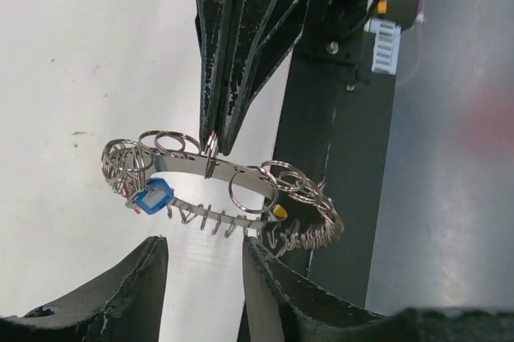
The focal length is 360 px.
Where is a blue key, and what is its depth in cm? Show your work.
Position in the image: (152, 197)
Edges: (141, 209), (167, 183)
Span in pixels = √((167 - 141)² + (209 - 183)²) = 37 px
Actual span ≈ 1.8 cm
Depth = focal length · actual span / span in pixels = 360 · 1.8 / 37 = 17.5 cm
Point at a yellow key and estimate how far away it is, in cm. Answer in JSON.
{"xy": [279, 212], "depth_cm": 17.4}
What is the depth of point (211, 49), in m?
0.13
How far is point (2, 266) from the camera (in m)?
0.40
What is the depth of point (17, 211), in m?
0.41
